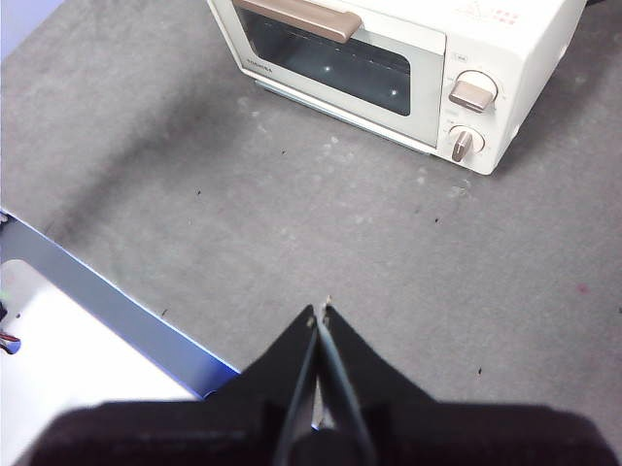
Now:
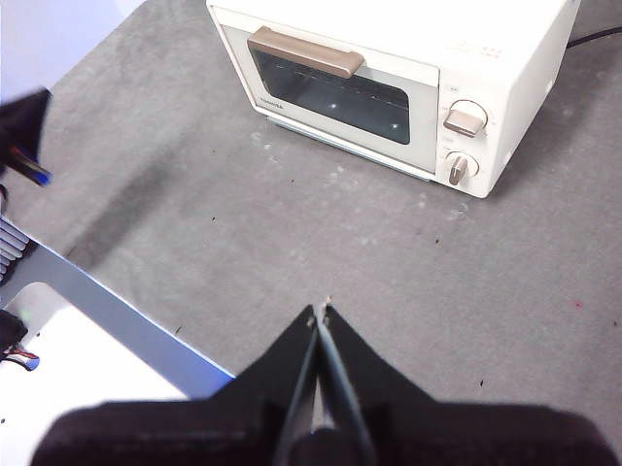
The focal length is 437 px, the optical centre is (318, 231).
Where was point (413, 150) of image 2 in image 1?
[413, 122]
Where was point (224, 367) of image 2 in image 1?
[213, 352]
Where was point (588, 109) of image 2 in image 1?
[602, 75]
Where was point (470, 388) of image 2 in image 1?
[468, 377]
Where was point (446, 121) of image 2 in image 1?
[452, 94]
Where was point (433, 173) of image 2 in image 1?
[435, 147]
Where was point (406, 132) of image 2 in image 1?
[407, 101]
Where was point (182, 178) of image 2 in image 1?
[164, 147]
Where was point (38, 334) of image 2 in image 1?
[18, 315]
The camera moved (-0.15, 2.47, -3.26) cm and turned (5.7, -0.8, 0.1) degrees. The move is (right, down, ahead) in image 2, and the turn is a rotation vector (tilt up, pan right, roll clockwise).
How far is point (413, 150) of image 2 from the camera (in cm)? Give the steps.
Match in image 1: (413, 122)
Lens distortion: small
With the camera's turn undone = (413, 122) rotated by (-5.7, 0.8, -0.1) degrees = (417, 167)
Disparity in y = 167 - 150 = 17 px
Pixels from centre = 167 - 231 = -64 px
Depth = (focal length * move down - pixels from centre * move ahead) / disparity = (437 * 2.47 - (-64) * (-3.26)) / 17 = (1079.39 - 208.64) / 17 = 870.75 / 17 = 51.2 cm
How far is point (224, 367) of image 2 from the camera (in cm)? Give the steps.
Match in image 1: (213, 352)
Lens distortion: small
With the camera's turn undone = (213, 352) rotated by (-5.7, 0.8, -0.1) degrees = (216, 400)
Disparity in y = 400 - 367 = 33 px
Pixels from centre = 400 - 231 = 169 px
Depth = (focal length * move down - pixels from centre * move ahead) / disparity = (437 * 2.47 - 169 * (-3.26)) / 33 = (1079.39 - (-550.94)) / 33 = 1630.33 / 33 = 49.4 cm
